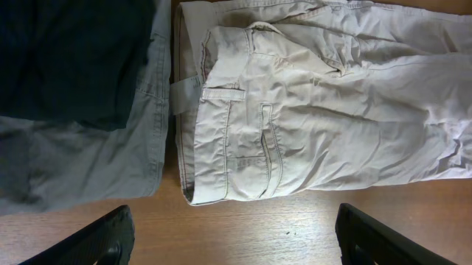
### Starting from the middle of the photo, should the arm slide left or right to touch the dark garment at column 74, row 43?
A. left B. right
A.

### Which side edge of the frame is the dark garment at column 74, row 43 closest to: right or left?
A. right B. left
B.

